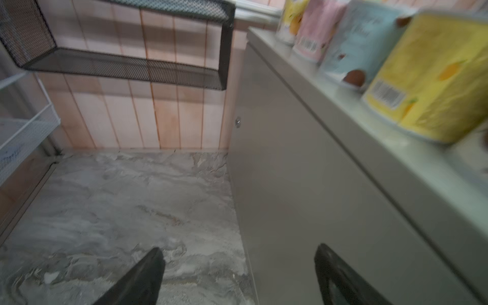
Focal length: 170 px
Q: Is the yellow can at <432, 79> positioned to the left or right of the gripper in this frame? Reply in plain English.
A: The yellow can at <432, 79> lies to the gripper's right.
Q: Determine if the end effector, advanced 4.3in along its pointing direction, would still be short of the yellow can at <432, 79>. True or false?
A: False
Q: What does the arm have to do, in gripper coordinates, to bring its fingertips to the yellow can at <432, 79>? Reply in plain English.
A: Using the gripper's own axes, the move from the fingertips to the yellow can at <432, 79> is 4.8in right, 3.2in up and 2.0in forward.
